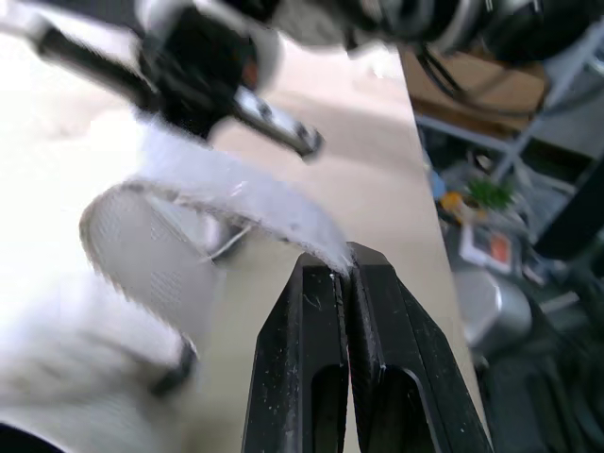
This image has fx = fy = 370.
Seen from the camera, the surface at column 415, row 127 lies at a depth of 32.2 cm.
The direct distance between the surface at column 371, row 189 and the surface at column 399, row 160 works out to 4.8 cm.
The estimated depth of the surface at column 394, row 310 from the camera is 6.7 cm.
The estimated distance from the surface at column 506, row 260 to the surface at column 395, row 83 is 108.1 cm.
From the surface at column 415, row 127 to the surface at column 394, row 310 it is 28.6 cm.
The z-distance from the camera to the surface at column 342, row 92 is 33.3 cm.
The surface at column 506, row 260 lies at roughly 123.8 cm from the camera.
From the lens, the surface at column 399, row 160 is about 28.0 cm away.
